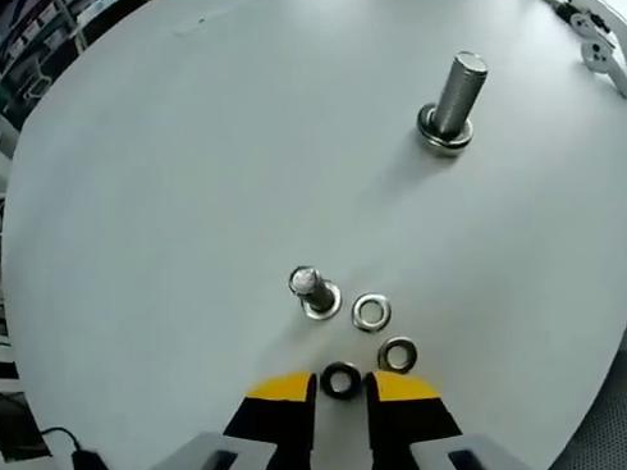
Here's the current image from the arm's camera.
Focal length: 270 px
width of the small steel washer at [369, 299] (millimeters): 19
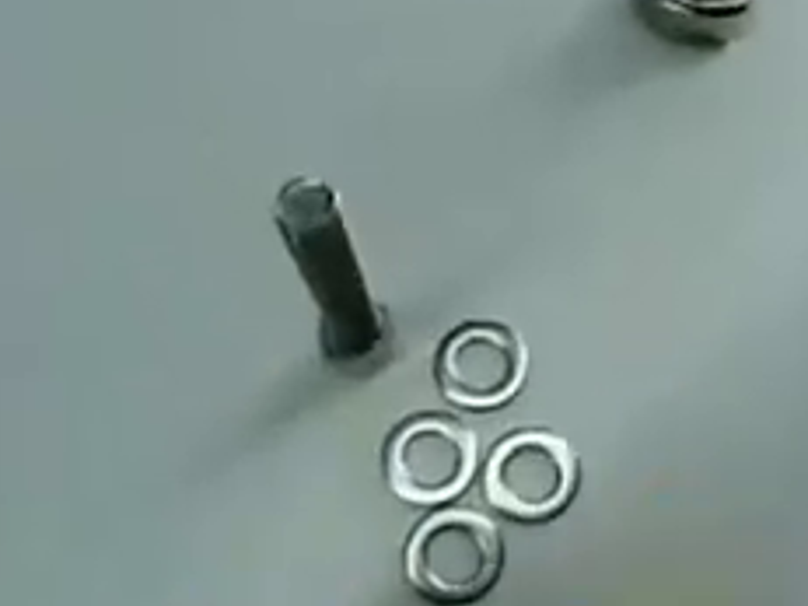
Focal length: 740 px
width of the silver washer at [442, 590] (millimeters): 19
